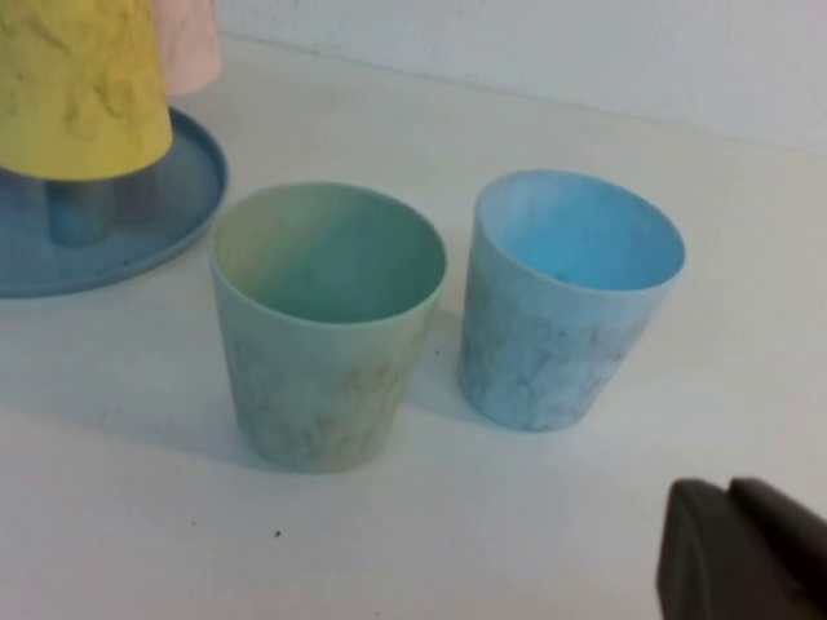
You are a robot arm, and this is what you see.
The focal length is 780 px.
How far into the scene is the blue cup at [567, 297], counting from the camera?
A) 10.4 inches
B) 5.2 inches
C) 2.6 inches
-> A
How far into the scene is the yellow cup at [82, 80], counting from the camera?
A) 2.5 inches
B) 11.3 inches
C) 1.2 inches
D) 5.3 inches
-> B
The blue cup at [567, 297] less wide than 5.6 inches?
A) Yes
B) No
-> A
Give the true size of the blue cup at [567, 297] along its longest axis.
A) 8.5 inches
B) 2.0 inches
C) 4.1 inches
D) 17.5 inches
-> C
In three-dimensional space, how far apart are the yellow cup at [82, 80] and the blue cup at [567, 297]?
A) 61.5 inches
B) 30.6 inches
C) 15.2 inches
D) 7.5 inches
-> D
